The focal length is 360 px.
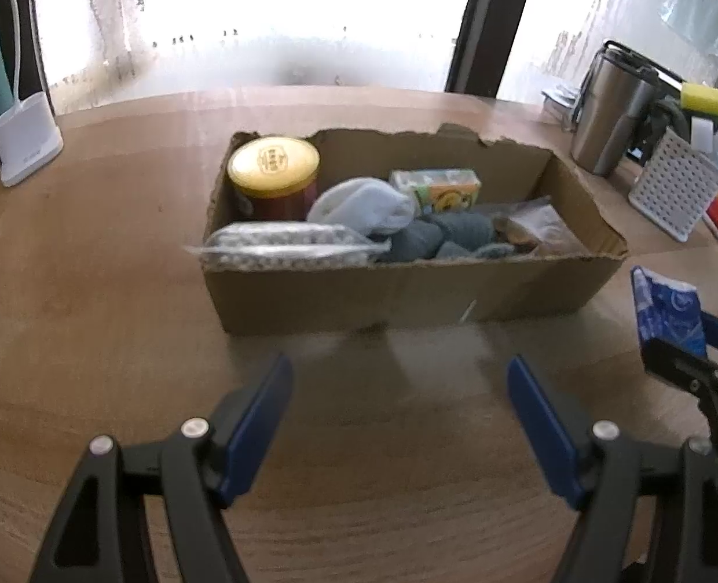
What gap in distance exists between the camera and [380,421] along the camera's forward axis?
182 mm

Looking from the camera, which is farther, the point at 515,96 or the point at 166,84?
the point at 515,96

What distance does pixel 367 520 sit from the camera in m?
0.150

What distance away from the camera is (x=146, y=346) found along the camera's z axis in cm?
19.1

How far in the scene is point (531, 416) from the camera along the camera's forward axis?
91 mm

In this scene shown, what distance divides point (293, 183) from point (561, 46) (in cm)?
57.2

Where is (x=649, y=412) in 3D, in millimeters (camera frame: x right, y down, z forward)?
(209, 95, 184)

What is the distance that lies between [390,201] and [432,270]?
4.6cm

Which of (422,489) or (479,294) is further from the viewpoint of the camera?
(479,294)

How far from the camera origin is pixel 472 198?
24.3cm

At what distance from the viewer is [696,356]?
0.108 metres

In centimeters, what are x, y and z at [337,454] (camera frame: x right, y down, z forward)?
(-1.3, 8.4, 17.0)

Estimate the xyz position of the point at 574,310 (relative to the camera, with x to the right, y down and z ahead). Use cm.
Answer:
(16.0, 1.6, 23.2)

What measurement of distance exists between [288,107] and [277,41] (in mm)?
158

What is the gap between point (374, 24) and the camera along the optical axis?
425 millimetres

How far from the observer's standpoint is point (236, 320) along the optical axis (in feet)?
0.613

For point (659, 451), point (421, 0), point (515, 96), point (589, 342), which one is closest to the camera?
point (659, 451)

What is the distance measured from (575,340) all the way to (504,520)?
0.139 m

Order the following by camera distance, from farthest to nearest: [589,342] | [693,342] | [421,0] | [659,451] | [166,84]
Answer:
[166,84], [421,0], [589,342], [693,342], [659,451]

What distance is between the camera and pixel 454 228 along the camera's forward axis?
0.712 ft

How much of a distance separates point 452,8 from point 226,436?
0.606 meters

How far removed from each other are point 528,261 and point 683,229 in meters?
0.335

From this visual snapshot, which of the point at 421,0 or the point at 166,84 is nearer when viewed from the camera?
the point at 421,0
